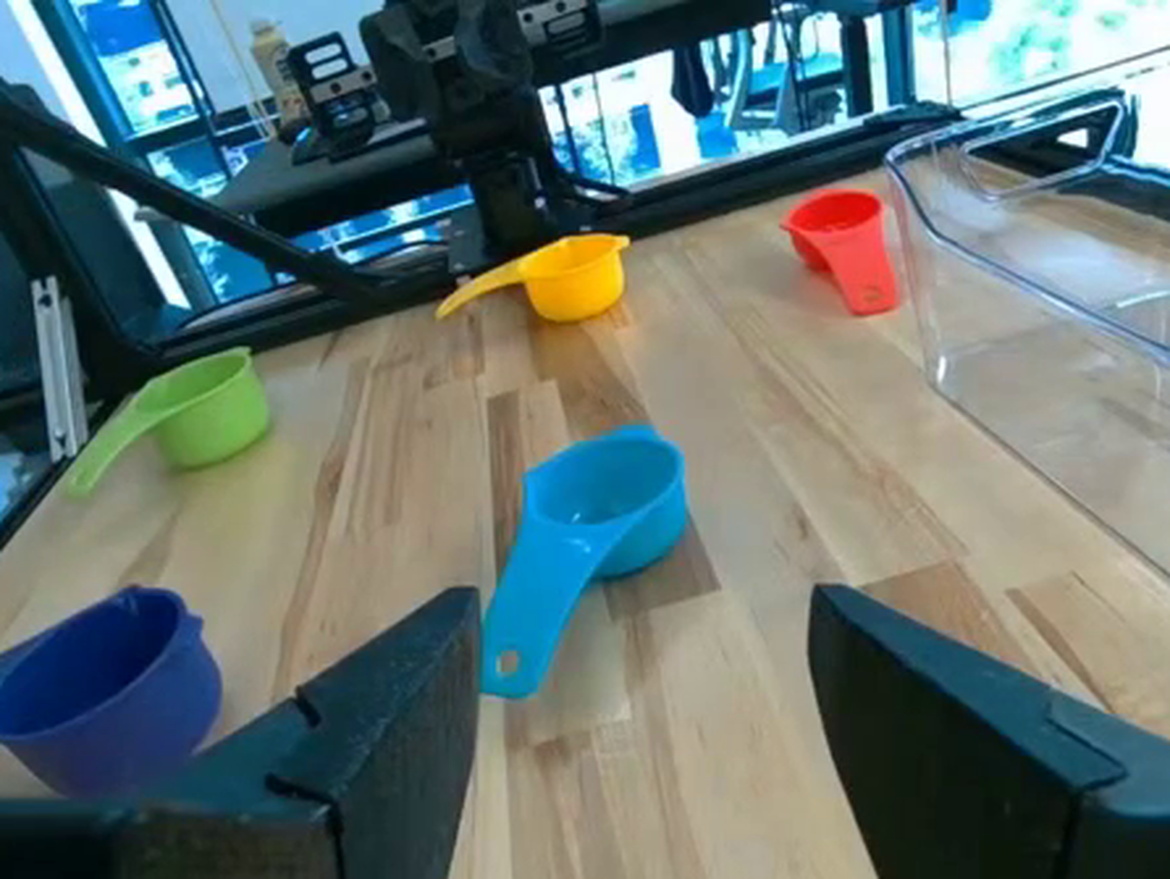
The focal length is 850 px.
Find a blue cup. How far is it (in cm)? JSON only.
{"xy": [567, 528], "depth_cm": 32.5}
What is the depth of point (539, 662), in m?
0.286
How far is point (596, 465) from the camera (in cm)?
37.4
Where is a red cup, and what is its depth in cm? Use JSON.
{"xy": [835, 221], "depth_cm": 56.8}
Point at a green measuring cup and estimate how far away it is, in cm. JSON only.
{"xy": [200, 405], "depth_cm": 53.3}
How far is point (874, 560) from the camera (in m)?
0.316
